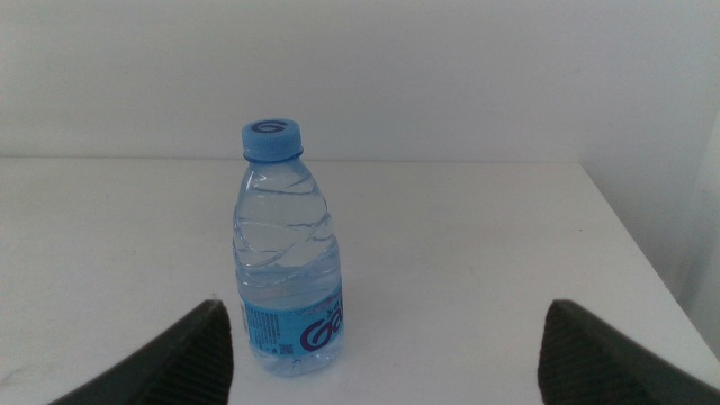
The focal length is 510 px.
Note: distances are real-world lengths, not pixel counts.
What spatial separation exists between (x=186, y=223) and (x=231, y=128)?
0.556 feet

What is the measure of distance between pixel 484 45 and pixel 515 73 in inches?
1.98

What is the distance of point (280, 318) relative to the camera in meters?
0.300

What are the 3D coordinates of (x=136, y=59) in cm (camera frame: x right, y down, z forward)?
(-25.6, -17.3, 60.5)

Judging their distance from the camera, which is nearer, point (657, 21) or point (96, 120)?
point (657, 21)

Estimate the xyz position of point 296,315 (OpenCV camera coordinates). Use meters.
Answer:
(-0.033, 0.065, 0.301)

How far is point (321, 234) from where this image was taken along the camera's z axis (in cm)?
30.0

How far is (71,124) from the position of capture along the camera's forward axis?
0.652 meters

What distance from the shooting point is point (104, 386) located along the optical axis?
8.0cm

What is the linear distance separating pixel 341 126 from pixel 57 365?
1.304 ft

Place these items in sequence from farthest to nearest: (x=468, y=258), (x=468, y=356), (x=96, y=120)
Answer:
(x=96, y=120) > (x=468, y=258) > (x=468, y=356)

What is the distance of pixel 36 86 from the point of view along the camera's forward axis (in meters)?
0.630

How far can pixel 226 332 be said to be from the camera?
0.380ft

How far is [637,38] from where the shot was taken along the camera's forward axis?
55.9 centimetres

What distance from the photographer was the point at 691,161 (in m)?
0.624

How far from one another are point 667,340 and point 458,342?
0.147 metres

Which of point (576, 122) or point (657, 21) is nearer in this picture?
point (657, 21)
